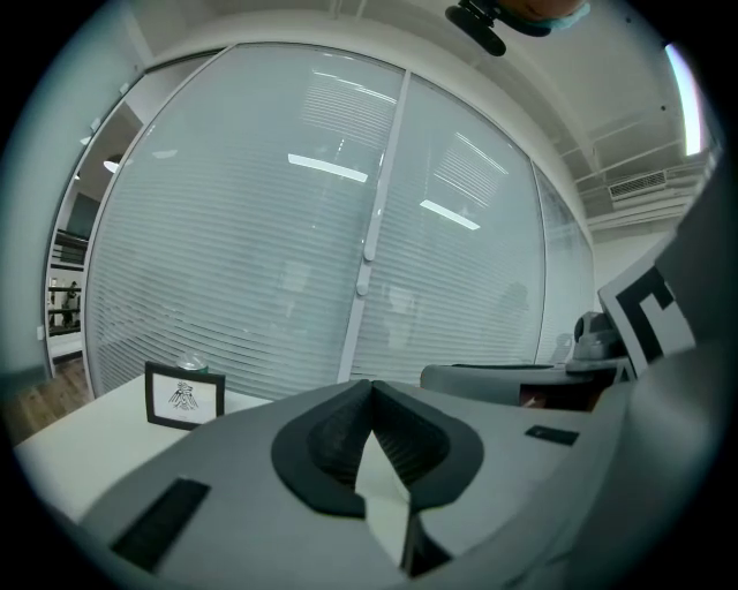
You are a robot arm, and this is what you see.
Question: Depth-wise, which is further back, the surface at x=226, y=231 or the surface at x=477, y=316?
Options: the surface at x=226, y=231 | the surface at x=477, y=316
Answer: the surface at x=477, y=316

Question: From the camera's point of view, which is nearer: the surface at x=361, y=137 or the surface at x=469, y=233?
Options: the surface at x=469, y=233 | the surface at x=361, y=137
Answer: the surface at x=361, y=137

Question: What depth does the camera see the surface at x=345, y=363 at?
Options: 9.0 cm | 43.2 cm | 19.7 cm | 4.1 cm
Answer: 43.2 cm

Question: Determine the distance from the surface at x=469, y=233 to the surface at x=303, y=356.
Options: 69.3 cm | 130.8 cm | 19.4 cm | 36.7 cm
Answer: 69.3 cm

